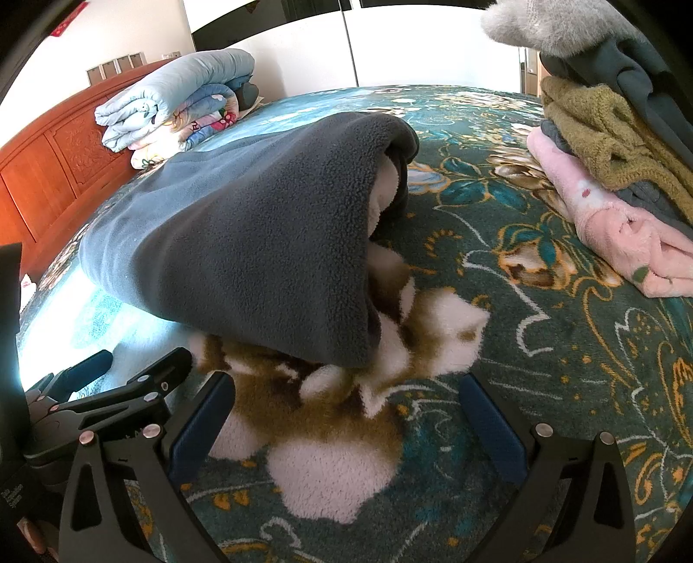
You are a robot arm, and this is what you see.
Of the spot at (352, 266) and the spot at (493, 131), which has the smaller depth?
spot at (352, 266)
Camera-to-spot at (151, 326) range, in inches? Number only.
7.0
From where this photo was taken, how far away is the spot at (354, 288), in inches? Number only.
3.9
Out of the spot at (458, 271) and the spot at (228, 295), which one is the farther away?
spot at (458, 271)
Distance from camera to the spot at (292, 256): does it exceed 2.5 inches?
yep
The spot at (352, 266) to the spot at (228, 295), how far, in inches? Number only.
2.4
